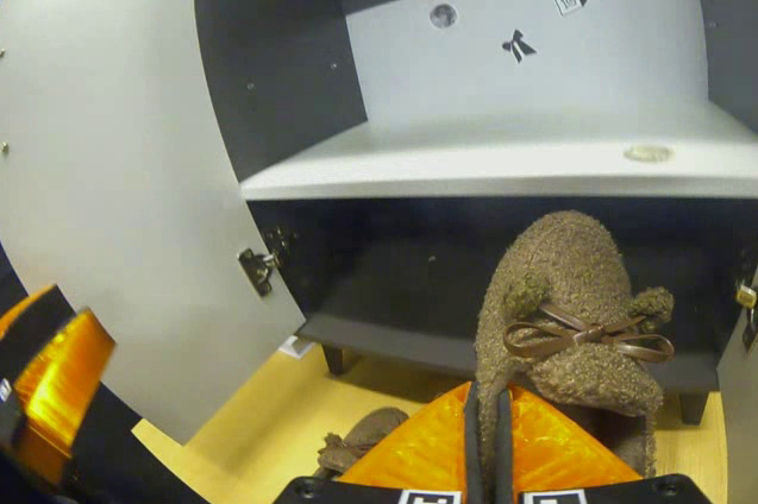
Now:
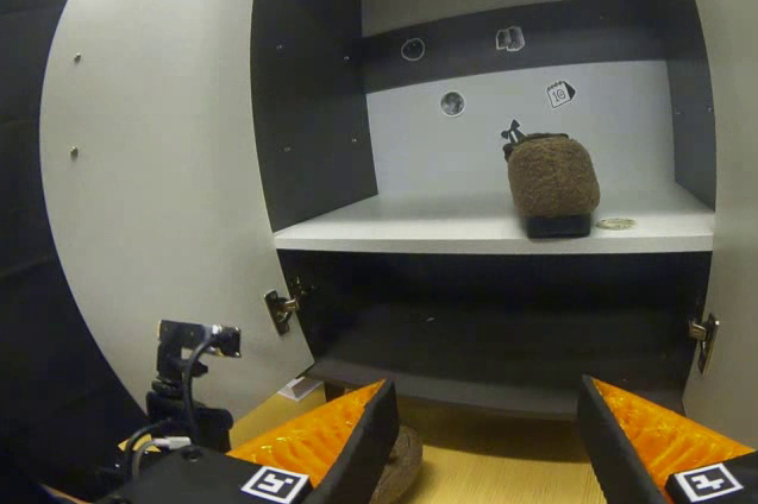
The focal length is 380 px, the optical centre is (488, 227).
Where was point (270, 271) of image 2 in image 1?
[241, 227]
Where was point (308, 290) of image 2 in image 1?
[290, 240]
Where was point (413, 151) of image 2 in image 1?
[403, 74]
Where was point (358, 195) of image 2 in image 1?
[343, 125]
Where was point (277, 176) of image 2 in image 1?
[242, 121]
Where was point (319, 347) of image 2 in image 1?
[310, 303]
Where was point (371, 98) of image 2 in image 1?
[351, 19]
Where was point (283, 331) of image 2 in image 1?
[265, 291]
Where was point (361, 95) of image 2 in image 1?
[339, 17]
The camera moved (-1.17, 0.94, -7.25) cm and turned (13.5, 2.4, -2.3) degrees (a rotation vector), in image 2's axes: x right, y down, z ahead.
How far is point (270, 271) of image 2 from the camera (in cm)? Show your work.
In image 1: (241, 227)
Lens distortion: too large to triangulate
Estimated depth ≈ 39.5 cm
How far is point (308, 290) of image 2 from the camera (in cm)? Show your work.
In image 1: (290, 240)
Lens distortion: too large to triangulate
Estimated depth ≈ 45.2 cm
